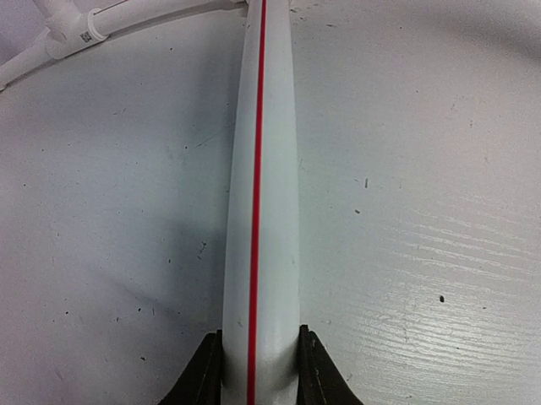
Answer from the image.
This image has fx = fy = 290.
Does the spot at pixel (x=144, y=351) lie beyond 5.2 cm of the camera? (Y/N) Y
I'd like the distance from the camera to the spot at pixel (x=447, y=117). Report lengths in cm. 11.8 cm
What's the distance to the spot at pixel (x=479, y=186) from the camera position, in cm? 10.3 cm
